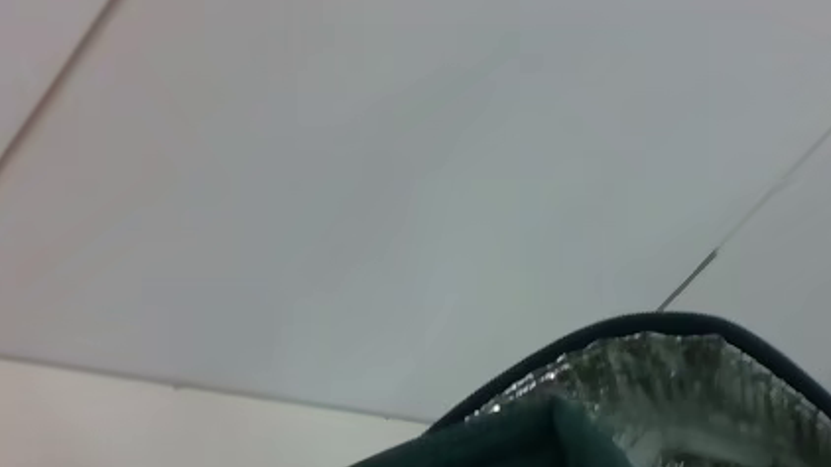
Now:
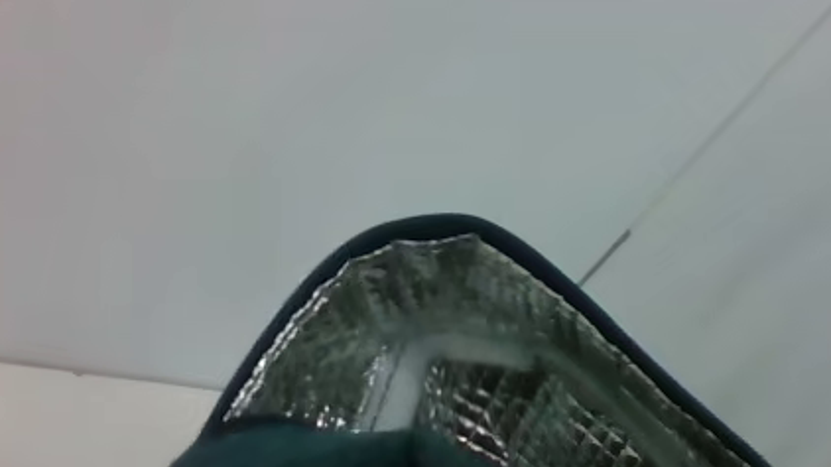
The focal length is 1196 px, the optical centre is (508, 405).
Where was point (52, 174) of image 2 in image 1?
[186, 206]
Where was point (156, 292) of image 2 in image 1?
[275, 320]
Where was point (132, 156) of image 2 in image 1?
[263, 189]
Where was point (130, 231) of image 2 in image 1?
[256, 261]
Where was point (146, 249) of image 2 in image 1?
[269, 279]
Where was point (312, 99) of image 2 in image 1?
[437, 134]
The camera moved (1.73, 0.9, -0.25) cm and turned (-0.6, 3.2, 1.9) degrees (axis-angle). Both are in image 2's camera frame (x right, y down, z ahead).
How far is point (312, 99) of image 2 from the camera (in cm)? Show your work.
Match in image 1: (437, 134)
Lens distortion: small
Without the rotation = (437, 134) rotated by (0.6, -3.2, -1.9) degrees = (360, 123)
Shift in x = 360 − 312 = 48 px
Pixels from centre = 360 − 508 = -148 px
Depth = (focal length × move right − pixels from centre × move ahead) / shift = (1196 × 1.73 − (-148) × (-0.25)) / 48 = (2069.08 − 37) / 48 = 2032.08 / 48 = 42.3 cm
